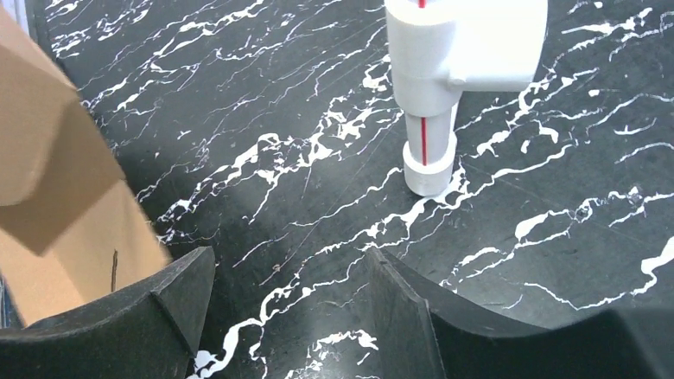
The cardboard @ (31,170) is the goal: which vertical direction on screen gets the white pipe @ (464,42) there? down
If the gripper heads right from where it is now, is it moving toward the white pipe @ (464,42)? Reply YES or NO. YES.
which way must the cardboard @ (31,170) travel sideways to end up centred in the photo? right
